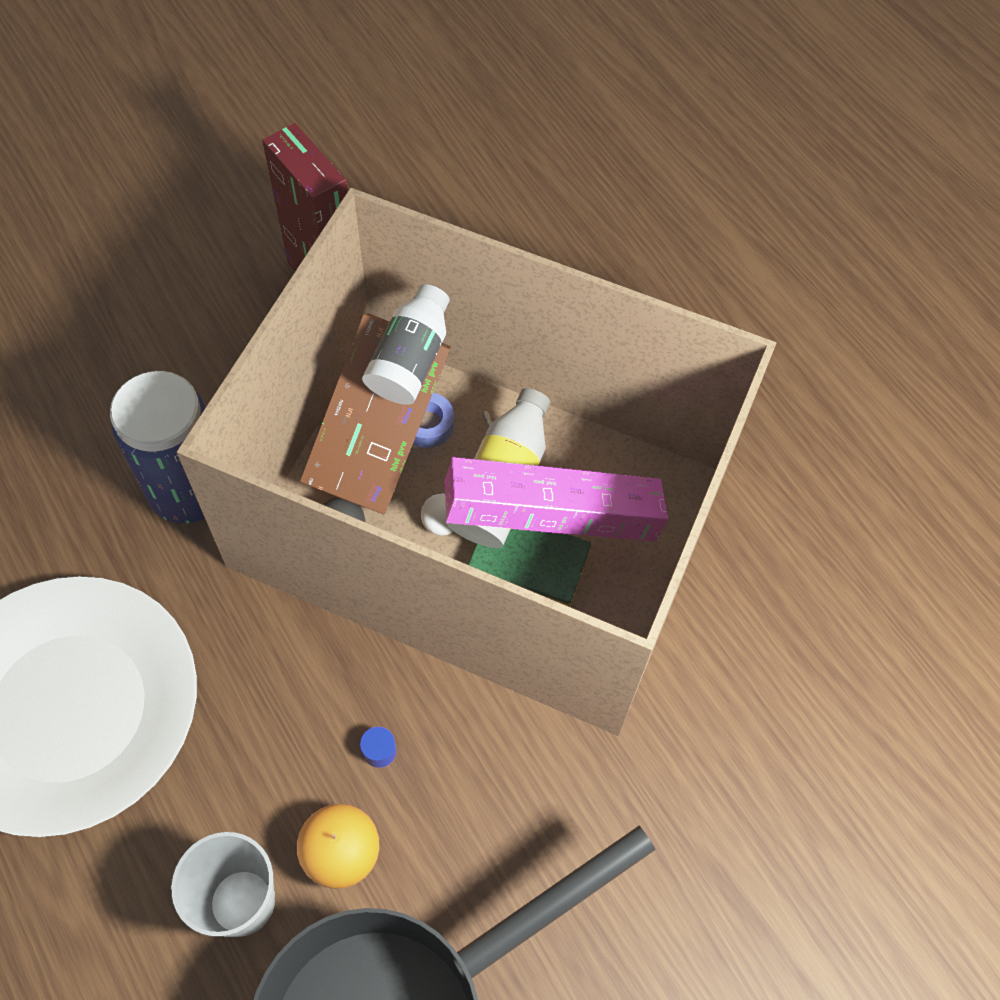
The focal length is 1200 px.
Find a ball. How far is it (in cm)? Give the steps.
Location: (435, 515)
Endpoints: (430, 497), (439, 534)
Size in the image = √((439 - 430)² + (534 - 497)²) = 38 px
True size ≈ 3.6 cm
Distance = focal length · true size / size in the image = 1200 · 3.6 / 38 = 113.7 cm
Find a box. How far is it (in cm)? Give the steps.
Location: (367, 429)
Endpoints: (332, 396), (417, 430)
Size in the image = √((417 - 332)² + (430 - 396)²) = 92 px
True size ≈ 8.5 cm
Distance = focal length · true size / size in the image = 1200 · 8.5 / 92 = 110.9 cm
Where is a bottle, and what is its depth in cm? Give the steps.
Location: (408, 347)
Endpoints: (384, 397), (437, 288)
Size in the image = √((437 - 384)² + (397 - 288)²) = 121 px
True size ≈ 10.9 cm
Distance = focal length · true size / size in the image = 1200 · 10.9 / 121 = 108.1 cm
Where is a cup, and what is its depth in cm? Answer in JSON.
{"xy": [224, 886], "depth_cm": 100.2}
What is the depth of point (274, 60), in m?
1.450
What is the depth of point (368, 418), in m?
1.110
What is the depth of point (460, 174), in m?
1.373
